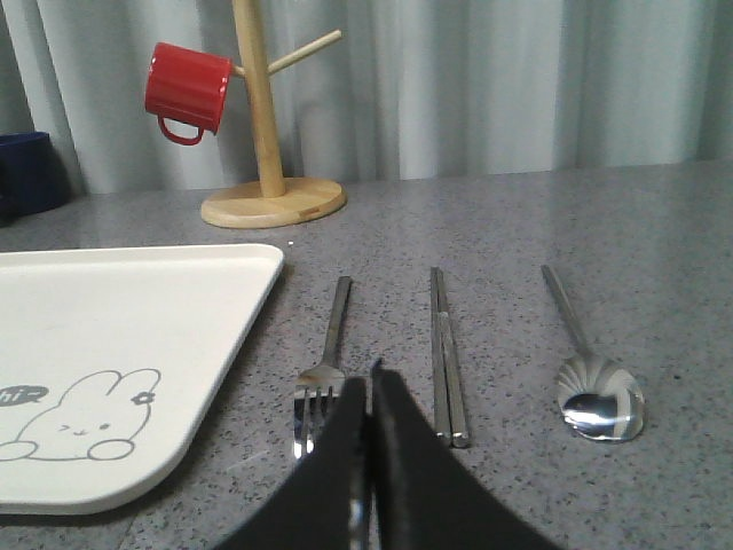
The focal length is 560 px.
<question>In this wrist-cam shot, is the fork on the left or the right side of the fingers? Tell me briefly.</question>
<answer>Confirmed: left.</answer>
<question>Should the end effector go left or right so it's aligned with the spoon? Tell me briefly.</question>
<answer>Right.</answer>
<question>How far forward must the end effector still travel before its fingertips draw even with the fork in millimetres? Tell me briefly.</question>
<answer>Still 132 millimeters.</answer>
